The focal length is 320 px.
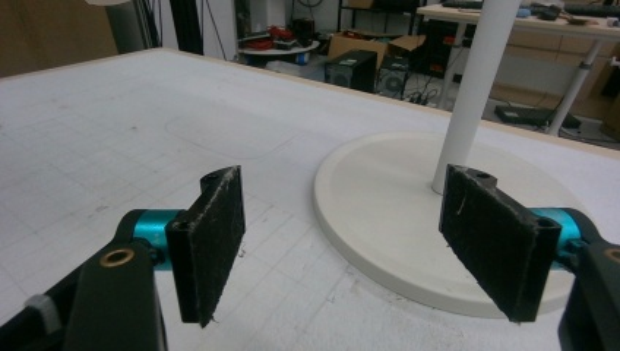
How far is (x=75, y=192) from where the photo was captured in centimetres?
25.9

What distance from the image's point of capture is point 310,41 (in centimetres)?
298.7

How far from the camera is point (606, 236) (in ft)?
0.759

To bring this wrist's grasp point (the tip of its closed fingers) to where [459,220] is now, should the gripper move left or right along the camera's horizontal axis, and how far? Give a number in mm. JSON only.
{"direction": "right", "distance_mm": 38}

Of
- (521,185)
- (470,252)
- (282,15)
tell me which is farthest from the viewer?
(282,15)

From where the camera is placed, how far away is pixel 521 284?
7.1cm

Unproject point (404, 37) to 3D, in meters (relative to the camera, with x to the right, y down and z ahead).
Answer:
(0.770, -1.120, 2.574)

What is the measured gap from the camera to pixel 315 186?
0.254 metres

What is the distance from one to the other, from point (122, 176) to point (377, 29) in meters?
3.099

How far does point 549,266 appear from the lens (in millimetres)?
69

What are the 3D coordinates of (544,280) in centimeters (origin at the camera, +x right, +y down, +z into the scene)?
(5.3, 2.3, 7.0)

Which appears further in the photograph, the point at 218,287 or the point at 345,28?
the point at 345,28

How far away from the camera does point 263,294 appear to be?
185 millimetres

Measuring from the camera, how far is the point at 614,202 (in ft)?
0.871

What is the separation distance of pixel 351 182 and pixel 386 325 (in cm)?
11.7

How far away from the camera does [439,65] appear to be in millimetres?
2550

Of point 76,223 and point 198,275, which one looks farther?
point 76,223

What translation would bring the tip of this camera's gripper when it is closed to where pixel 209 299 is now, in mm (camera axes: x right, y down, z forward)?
(-33, 24, -36)

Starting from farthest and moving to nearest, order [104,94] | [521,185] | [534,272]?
[104,94], [521,185], [534,272]

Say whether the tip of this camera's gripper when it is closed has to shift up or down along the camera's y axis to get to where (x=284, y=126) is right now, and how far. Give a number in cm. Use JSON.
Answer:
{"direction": "up", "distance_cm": 6.3}

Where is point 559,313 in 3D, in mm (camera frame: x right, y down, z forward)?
(141, 78, 178)

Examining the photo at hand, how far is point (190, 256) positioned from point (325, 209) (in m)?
0.166

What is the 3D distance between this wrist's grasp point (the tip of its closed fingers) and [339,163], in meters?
0.173

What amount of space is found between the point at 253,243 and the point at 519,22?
140.3 cm

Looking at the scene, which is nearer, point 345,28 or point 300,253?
point 300,253

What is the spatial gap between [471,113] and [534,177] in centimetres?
11.2

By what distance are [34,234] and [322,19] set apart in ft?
10.963
